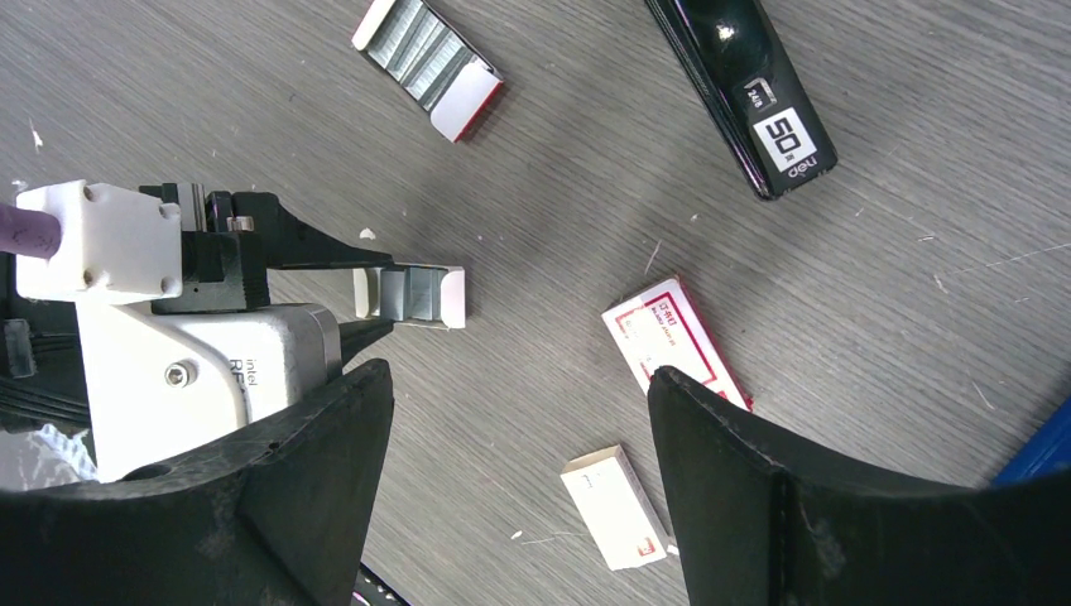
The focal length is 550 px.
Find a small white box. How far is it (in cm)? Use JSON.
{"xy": [600, 480], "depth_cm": 25.8}
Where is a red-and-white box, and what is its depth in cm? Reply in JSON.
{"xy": [656, 327], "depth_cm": 23.4}
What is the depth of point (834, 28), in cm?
20.3
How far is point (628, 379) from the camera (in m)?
0.260
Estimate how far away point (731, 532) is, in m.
0.090
